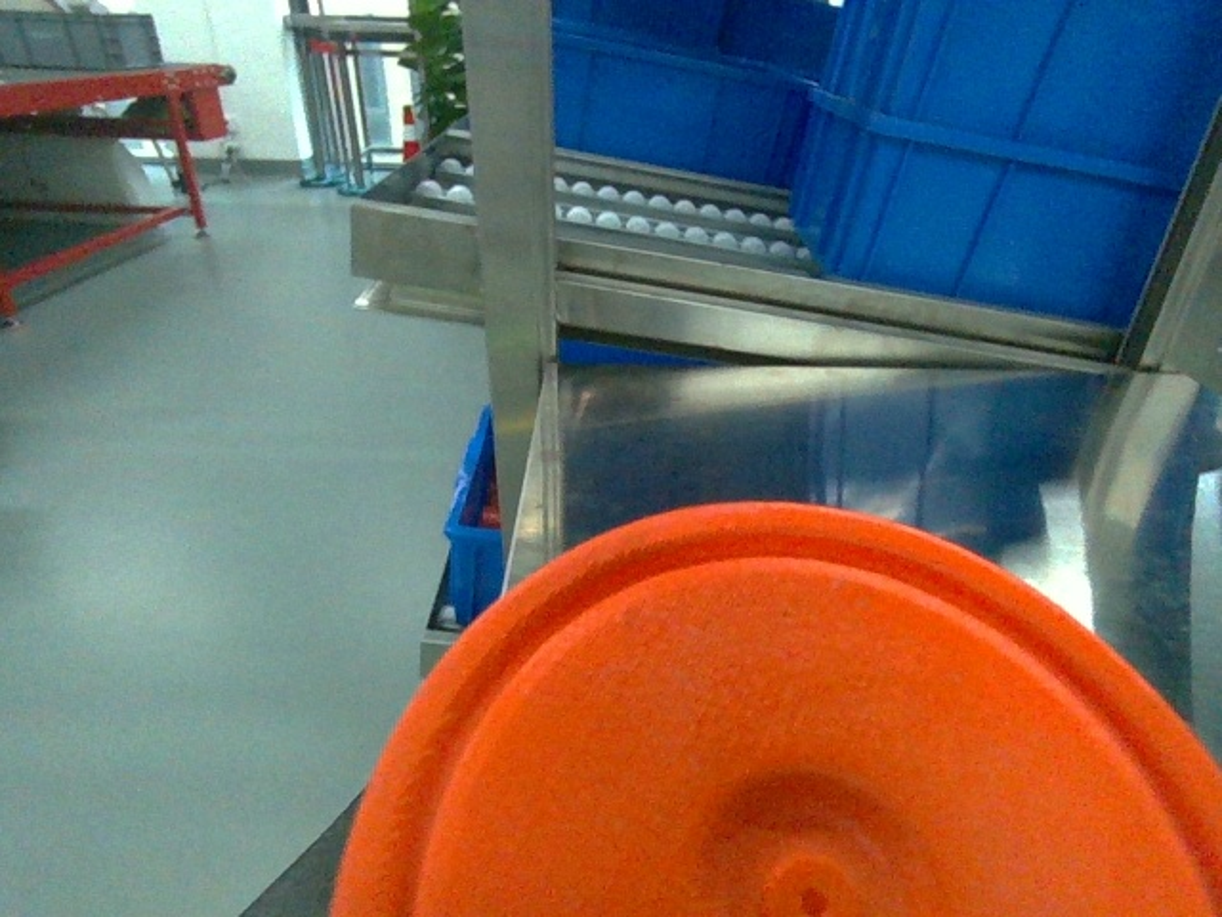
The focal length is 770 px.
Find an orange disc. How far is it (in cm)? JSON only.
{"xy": [802, 726], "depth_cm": 8.0}
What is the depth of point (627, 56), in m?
1.085
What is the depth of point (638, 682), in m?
0.080
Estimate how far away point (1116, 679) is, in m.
0.077
